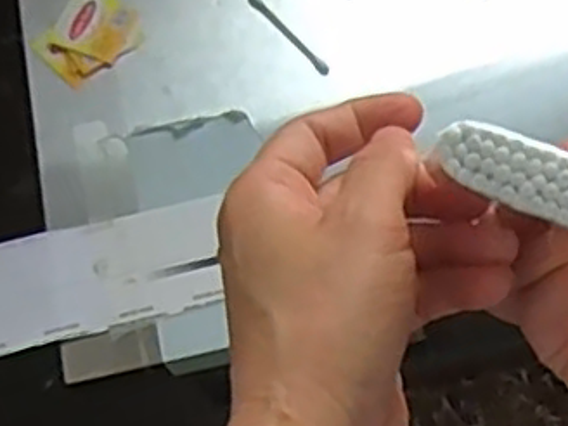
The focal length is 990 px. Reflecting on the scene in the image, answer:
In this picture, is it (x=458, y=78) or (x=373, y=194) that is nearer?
(x=373, y=194)

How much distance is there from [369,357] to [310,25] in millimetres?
354

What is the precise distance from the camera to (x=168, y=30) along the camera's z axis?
599 millimetres

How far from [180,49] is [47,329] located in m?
0.180

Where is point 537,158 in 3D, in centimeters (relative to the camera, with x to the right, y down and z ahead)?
(6.4, -1.4, 24.8)

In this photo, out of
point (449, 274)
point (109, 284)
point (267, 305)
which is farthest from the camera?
point (109, 284)

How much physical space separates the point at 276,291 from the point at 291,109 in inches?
11.99

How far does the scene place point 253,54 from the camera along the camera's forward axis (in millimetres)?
587

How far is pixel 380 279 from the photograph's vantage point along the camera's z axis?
27.4cm

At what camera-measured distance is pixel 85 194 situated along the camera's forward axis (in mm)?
563

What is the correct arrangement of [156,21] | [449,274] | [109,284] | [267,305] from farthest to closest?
1. [156,21]
2. [109,284]
3. [449,274]
4. [267,305]

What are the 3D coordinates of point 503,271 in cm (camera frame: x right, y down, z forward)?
(6.8, 1.8, 30.4)

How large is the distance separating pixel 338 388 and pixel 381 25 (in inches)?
14.22

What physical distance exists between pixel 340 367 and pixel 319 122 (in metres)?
0.100

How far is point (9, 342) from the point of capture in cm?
54.0

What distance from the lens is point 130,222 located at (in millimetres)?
554

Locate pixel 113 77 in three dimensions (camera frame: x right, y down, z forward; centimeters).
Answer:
(-9.9, -7.9, 59.1)

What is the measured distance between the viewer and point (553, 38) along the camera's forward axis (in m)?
0.569

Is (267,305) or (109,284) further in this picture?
(109,284)

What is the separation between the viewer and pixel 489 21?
0.578 metres

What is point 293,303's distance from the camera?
27.4 cm

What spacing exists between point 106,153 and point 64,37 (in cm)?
8.0

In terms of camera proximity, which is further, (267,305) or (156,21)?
(156,21)
